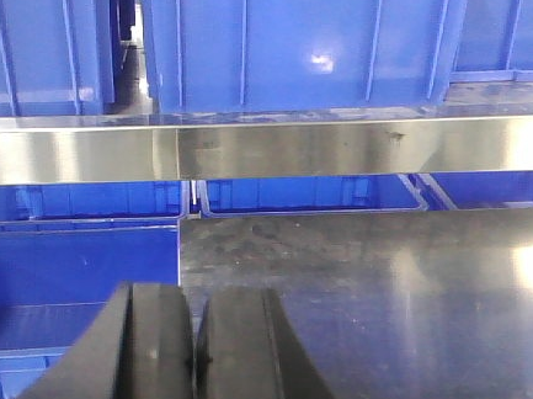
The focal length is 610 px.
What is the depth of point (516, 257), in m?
0.56
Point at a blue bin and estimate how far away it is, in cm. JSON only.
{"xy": [60, 207], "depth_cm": 143.2}
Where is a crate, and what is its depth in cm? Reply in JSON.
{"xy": [260, 24], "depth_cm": 61.3}
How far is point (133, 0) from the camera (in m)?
0.87
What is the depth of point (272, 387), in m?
0.09
